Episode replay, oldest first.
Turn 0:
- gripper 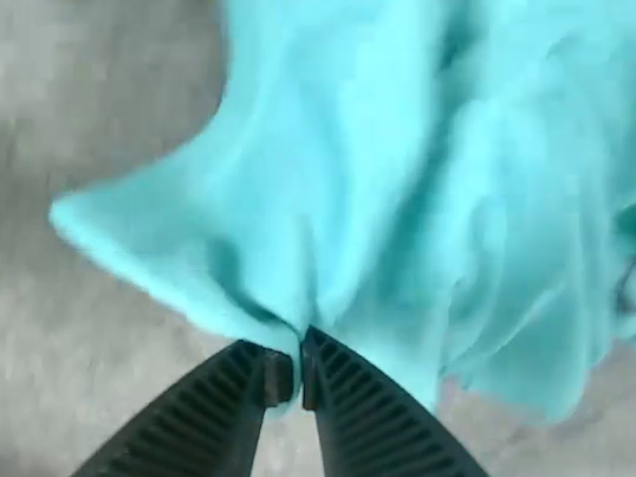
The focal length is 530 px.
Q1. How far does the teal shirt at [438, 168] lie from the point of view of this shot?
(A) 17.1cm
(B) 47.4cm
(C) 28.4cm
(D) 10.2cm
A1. (A) 17.1cm

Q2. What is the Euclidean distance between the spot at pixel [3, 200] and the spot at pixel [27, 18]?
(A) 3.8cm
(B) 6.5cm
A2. (B) 6.5cm

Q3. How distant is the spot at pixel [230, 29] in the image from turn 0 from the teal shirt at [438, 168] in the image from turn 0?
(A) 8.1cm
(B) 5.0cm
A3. (A) 8.1cm

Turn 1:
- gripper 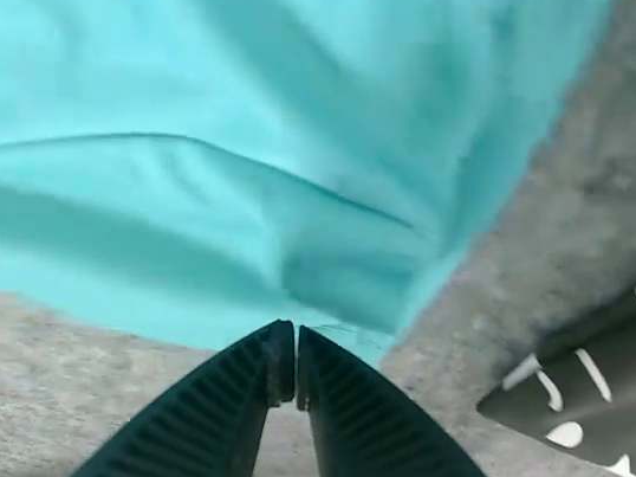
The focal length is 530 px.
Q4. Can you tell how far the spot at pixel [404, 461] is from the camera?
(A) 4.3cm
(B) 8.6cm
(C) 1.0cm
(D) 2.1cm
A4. (B) 8.6cm

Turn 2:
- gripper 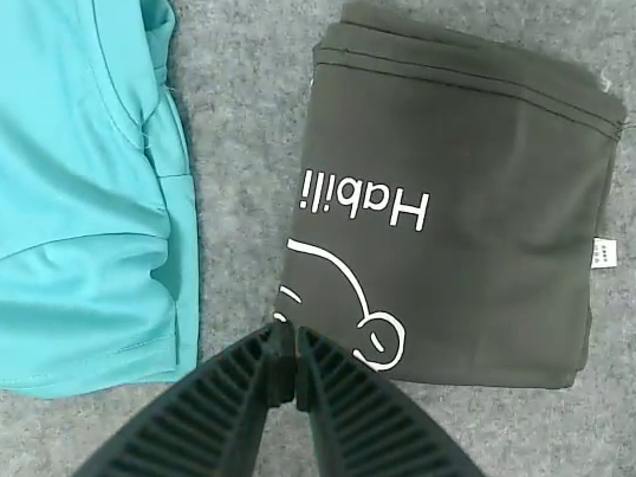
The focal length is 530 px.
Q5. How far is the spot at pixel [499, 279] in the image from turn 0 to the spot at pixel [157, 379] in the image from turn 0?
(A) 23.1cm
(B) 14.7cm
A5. (B) 14.7cm

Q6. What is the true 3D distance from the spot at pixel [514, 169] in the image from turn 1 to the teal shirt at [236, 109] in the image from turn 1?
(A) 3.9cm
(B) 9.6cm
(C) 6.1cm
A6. (C) 6.1cm

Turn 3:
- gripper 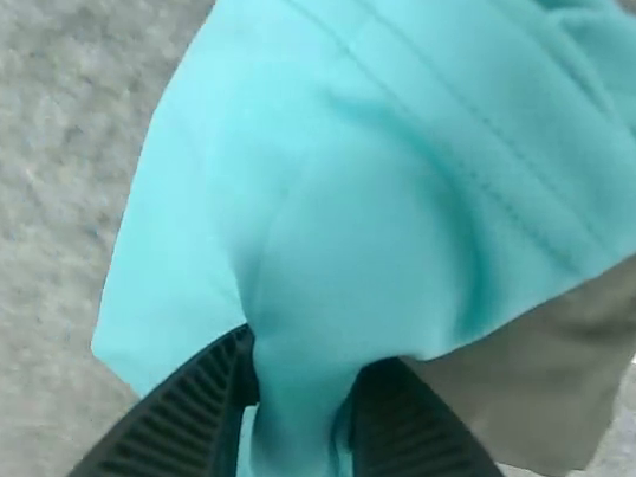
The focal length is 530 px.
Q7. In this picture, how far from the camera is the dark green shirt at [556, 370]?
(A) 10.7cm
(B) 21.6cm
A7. (B) 21.6cm

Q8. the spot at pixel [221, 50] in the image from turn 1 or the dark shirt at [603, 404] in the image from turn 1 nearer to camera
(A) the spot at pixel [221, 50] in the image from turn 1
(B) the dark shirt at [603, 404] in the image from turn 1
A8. (A) the spot at pixel [221, 50] in the image from turn 1

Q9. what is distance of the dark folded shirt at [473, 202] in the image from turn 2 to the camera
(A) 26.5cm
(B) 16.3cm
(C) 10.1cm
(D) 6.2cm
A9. (A) 26.5cm

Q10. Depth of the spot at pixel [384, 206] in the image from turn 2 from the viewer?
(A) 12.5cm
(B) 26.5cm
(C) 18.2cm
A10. (B) 26.5cm

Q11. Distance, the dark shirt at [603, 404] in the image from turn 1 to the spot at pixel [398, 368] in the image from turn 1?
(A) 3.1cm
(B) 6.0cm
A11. (B) 6.0cm

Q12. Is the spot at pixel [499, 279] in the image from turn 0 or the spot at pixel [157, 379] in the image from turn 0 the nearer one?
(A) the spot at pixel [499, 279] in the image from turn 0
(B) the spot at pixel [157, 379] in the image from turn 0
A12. (A) the spot at pixel [499, 279] in the image from turn 0

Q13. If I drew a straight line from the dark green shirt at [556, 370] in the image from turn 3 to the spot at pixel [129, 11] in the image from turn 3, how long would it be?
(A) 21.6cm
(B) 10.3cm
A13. (A) 21.6cm

